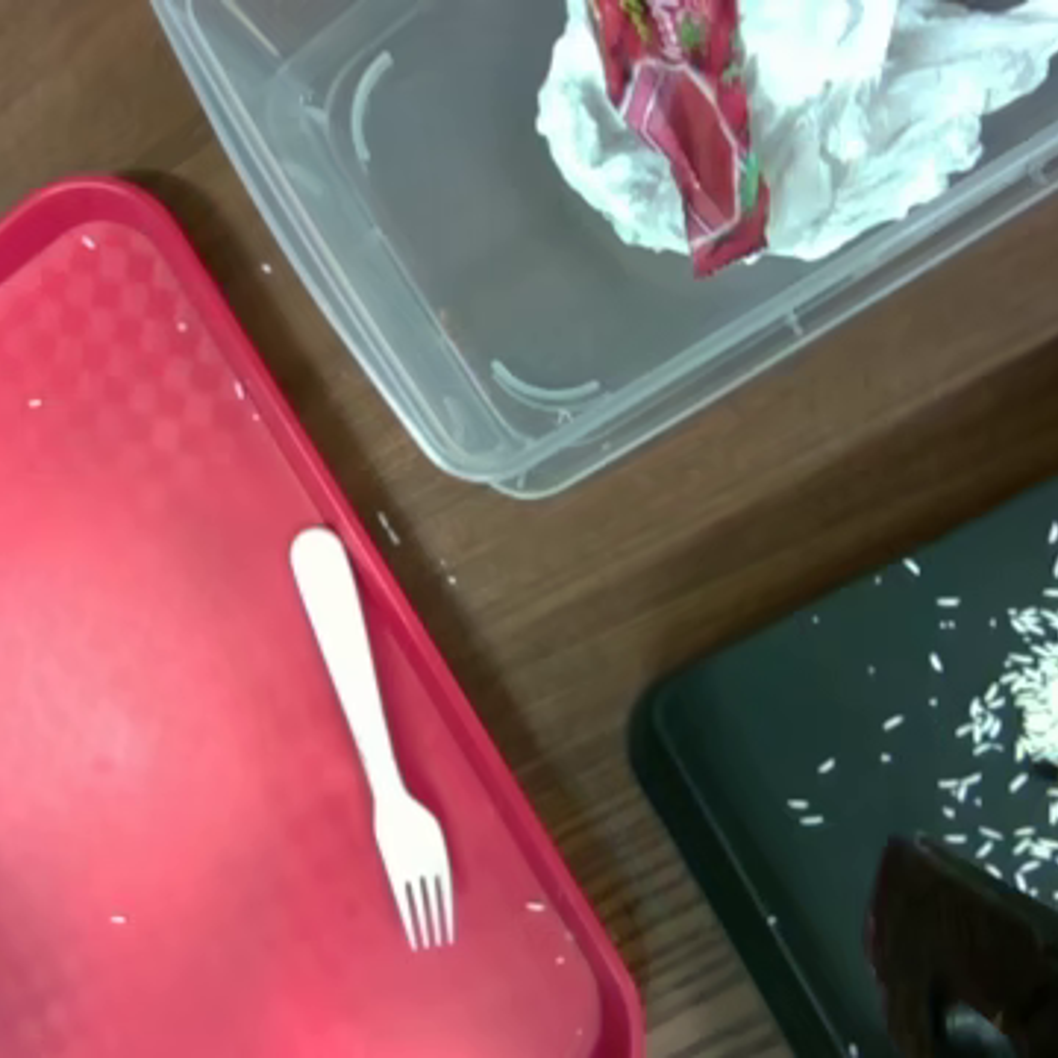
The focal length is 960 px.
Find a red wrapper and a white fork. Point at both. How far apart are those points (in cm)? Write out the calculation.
Red wrapper: at (674, 89), depth ≈ 29.4 cm
White fork: at (371, 718), depth ≈ 35.6 cm
Gap across the image ≈ 22.8 cm
Depth gap = 35.6 - 29.4 = 6.2 cm
Total distance = sqrt(gap across the image^2 + depth gap^2) = sqrt(22.8^2 + 6.2^2) = 23.6 cm
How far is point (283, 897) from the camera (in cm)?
37.6
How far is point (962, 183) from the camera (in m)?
0.309
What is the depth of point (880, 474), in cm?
32.3
